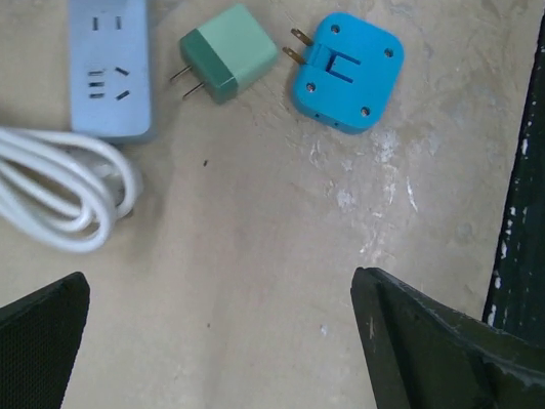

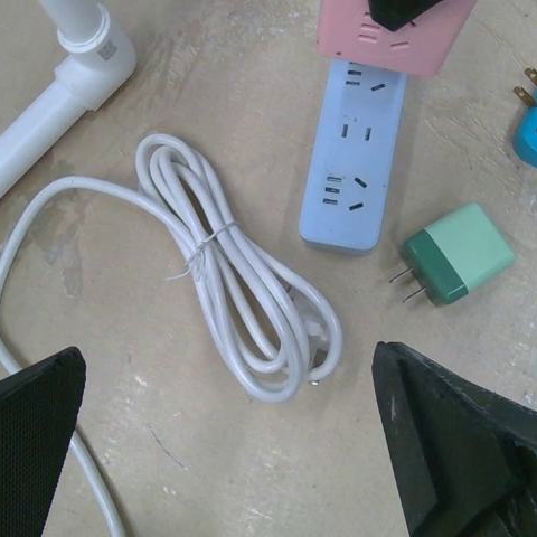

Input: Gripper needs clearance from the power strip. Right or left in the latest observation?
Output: Left.
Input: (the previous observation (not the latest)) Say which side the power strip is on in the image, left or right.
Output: Left.
